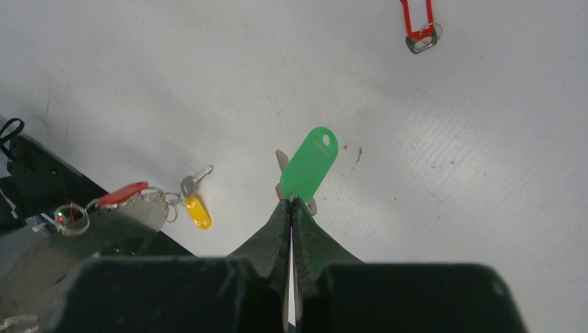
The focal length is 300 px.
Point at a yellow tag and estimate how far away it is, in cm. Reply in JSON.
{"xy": [195, 206], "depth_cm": 36.7}
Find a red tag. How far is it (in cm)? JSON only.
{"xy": [115, 198], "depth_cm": 25.0}
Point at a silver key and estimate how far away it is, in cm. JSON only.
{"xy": [188, 185], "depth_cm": 36.9}
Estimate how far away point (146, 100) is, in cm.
36.3
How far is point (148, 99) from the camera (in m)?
0.36
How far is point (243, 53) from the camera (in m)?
0.31
